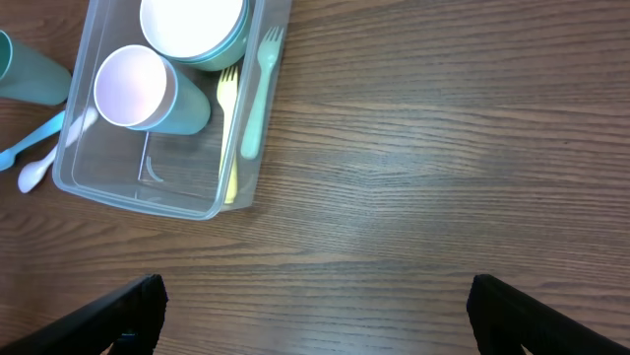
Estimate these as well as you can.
Which way is the light blue fork at pixel x=272, y=40 from the fingertips, left or right, and how far in cm? -> 4.2 cm to the left
Which way is the teal cup at pixel x=150, y=100 from the fingertips, left or right, and how far in cm? -> 14.8 cm to the left
Which way is the container at pixel x=152, y=176 from the fingertips, left or right, and how far in cm? -> 20.2 cm to the left
